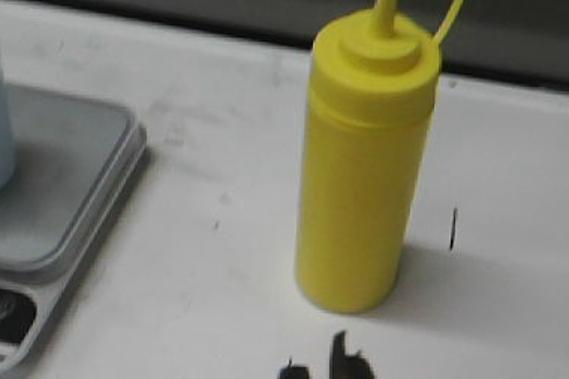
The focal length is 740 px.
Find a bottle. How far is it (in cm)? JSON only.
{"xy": [375, 62], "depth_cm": 32.6}
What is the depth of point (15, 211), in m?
0.435
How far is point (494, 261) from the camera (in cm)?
48.2
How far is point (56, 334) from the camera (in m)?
0.423
